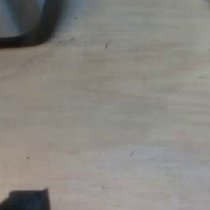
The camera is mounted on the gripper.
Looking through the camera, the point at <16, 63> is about 15 in away.
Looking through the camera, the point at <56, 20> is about 15 in away.
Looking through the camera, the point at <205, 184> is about 12 in away.
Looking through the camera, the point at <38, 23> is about 15 in away.
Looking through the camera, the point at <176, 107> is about 13 in away.
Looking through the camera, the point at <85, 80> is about 14 in away.
